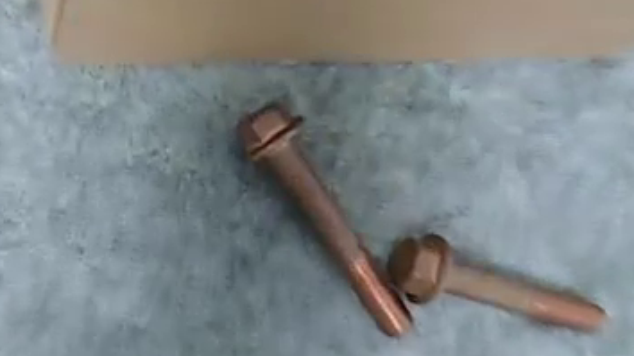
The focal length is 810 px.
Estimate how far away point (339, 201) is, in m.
0.236
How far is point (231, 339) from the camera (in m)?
0.224
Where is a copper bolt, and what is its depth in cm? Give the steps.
Pixel: (267, 131)
Endpoints: (259, 111), (381, 329)
Apparent size = sqrt((381 - 259)^2 + (329 - 111)^2) = 250 px
Actual size: about 7.2 cm
Depth = focal length * actual size / apparent size = 810 * 7.2 / 250 = 23.3 cm
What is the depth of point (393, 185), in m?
0.242
